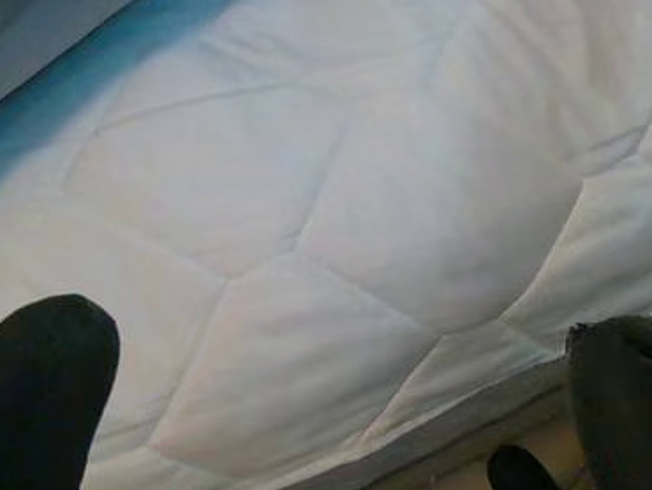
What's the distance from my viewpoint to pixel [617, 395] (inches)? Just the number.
3.5

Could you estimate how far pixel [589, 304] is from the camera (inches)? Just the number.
15.9

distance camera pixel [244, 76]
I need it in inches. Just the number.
14.7

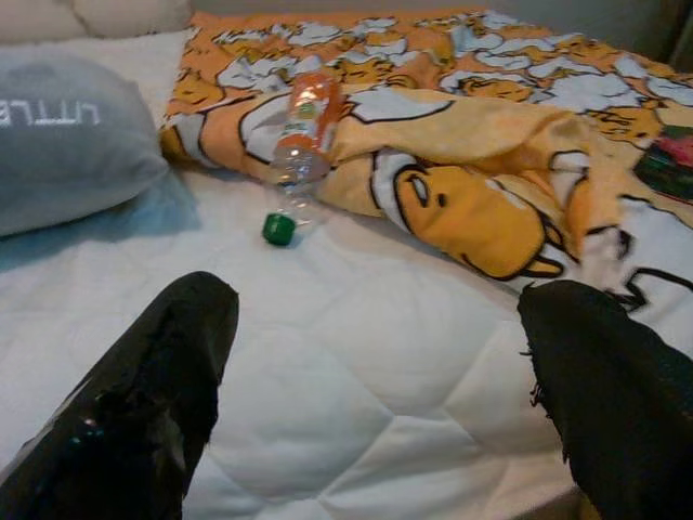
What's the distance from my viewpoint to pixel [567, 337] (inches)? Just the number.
3.3

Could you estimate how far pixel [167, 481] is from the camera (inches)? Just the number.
2.5

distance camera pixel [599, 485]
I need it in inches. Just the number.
2.9

